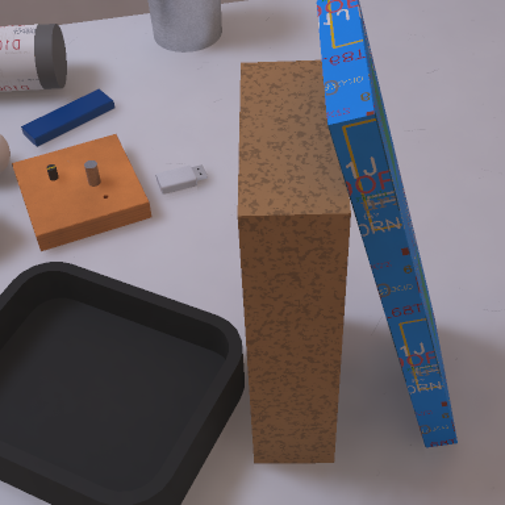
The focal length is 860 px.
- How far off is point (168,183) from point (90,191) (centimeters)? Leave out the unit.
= 6.0
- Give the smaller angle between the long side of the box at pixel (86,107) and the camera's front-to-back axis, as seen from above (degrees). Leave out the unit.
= 53
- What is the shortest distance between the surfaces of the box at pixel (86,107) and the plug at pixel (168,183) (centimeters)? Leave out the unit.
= 9.9
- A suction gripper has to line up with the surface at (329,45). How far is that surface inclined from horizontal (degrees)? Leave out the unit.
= 15
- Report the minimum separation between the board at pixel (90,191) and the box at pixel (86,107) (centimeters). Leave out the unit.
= 3.0
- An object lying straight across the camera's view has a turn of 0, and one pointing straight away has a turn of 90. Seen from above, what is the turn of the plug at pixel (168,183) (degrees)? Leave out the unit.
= 19
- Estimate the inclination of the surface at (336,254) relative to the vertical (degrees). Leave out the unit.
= 0
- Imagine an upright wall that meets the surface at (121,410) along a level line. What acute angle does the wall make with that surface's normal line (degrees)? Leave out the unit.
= 0
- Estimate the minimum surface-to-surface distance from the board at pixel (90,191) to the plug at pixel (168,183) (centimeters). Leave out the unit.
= 1.5
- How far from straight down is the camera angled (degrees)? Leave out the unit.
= 43
